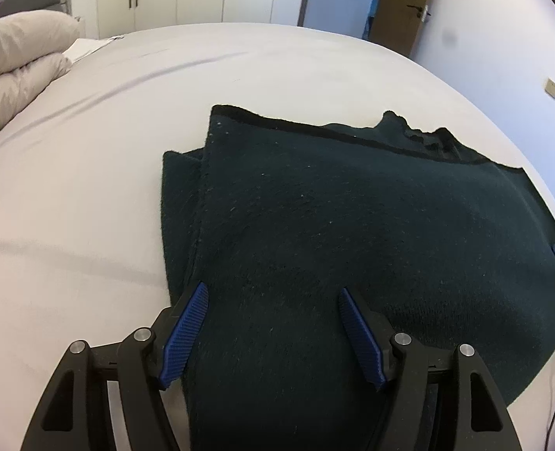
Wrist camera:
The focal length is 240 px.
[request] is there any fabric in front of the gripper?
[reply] Yes, there is.
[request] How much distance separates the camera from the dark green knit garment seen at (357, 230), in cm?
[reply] Approximately 12.7 centimeters.
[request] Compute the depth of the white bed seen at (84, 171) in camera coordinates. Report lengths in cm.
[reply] Its depth is about 15.6 centimeters.
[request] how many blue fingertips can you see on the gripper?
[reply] Two
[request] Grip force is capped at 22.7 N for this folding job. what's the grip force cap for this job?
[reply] 22.7 N
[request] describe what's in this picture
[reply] A gripper with blue fingertips is over a folded dark green cloth item lying on a pale, padded-looking surface, with cabinets and a doorway behind.
